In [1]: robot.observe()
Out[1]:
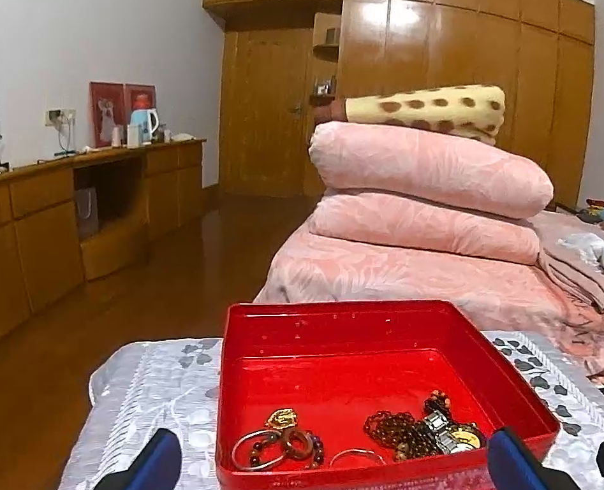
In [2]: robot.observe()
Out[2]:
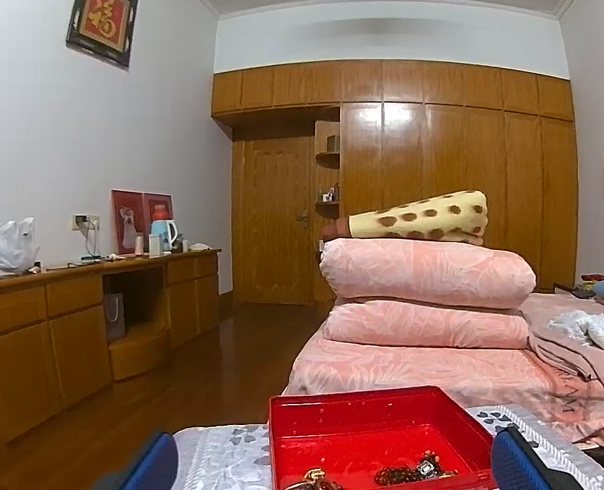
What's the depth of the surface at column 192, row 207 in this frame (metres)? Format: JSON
{"estimate_m": 3.543}

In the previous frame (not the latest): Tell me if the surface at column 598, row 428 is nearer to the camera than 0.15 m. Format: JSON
{"estimate": false}

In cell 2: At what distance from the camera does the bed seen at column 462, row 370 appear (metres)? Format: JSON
{"estimate_m": 0.919}

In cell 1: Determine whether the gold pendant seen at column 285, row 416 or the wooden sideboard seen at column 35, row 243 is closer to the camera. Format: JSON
{"estimate": "gold pendant"}

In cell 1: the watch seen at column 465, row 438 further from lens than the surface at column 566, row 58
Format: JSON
{"estimate": false}

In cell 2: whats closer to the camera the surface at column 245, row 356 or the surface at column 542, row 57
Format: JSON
{"estimate": "surface at column 245, row 356"}

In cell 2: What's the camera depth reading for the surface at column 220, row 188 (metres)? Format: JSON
{"estimate_m": 4.094}

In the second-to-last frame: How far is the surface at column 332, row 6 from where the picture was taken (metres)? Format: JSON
{"estimate_m": 3.141}

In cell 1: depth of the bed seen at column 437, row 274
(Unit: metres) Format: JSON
{"estimate_m": 0.858}

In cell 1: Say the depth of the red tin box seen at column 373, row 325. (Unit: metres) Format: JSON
{"estimate_m": 0.420}

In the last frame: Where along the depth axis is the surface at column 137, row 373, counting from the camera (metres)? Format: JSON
{"estimate_m": 1.920}

